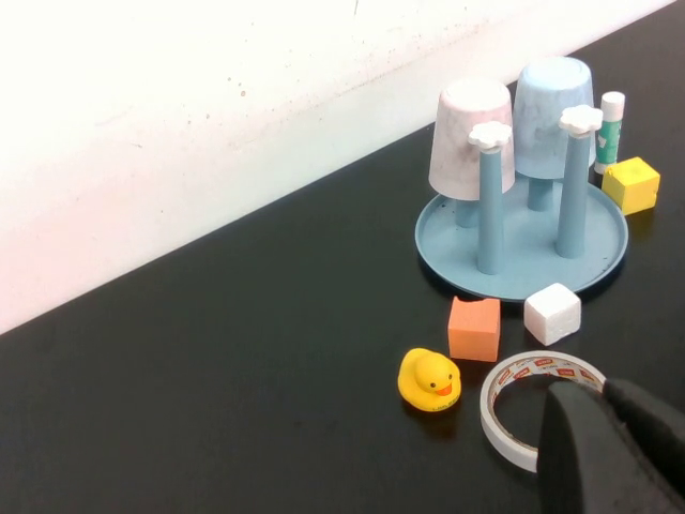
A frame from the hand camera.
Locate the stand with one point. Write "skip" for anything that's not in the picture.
(x=535, y=276)
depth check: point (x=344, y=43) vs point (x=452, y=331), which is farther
Point (x=344, y=43)
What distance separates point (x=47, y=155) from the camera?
About 0.556 m
